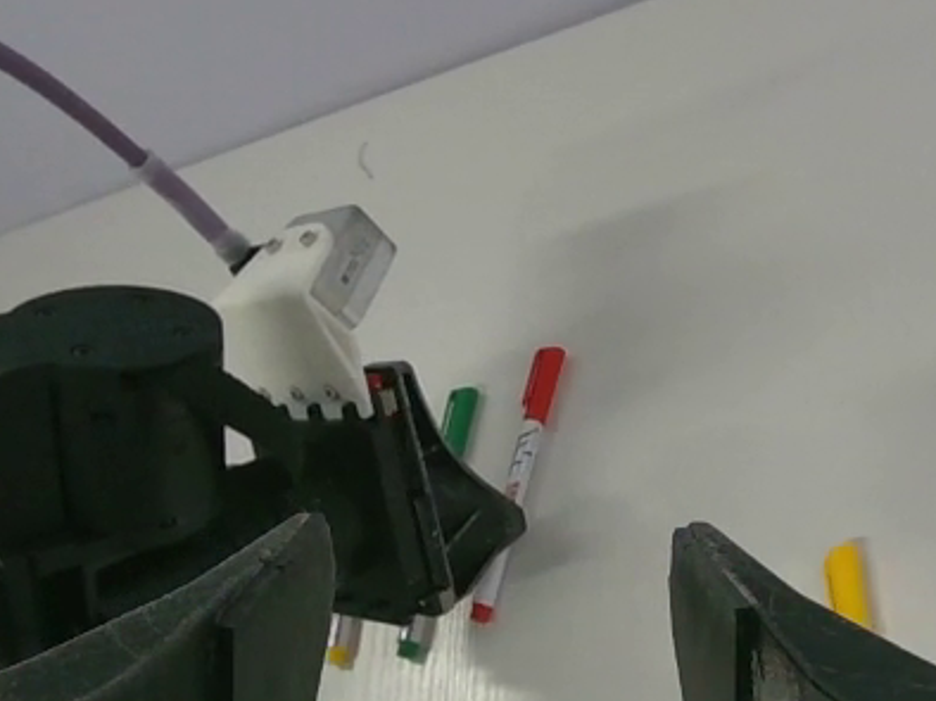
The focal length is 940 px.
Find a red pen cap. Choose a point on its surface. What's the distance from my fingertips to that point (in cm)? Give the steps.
Where the fingertips would meet: pixel (518, 531), depth ≈ 14.9 cm
Red pen cap: pixel (538, 398), depth ≈ 46.2 cm
Ahead = object depth - fingertip depth = 46.2 - 14.9 = 31.3 cm
Right of the fingertips ≈ 0.3 cm
Down from the fingertips ≈ -3.0 cm
Total distance = √(ahead² + right² + down²) = √(31.3² + 0.3² + (-3.0)²) = 31.4 cm
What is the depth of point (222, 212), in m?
0.661
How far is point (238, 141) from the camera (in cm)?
68.0
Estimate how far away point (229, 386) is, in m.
0.264
